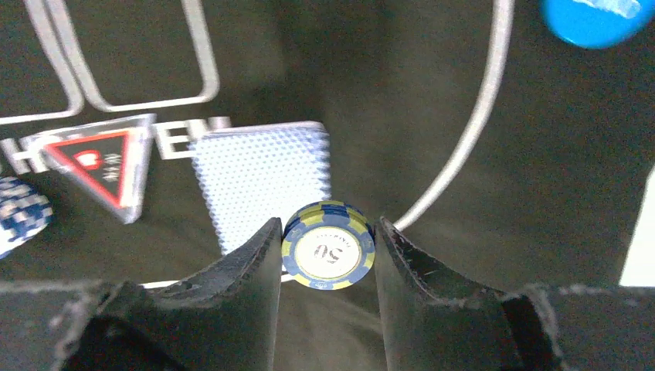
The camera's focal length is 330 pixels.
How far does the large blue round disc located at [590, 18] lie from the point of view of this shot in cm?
Approximately 15.8 cm.
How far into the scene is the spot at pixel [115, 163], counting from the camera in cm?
Approximately 19.1 cm.
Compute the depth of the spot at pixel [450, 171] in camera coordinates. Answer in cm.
Approximately 19.9 cm.
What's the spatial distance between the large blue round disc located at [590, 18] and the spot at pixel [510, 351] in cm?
Approximately 18.4 cm.
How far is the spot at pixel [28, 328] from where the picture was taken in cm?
Approximately 3.2 cm.
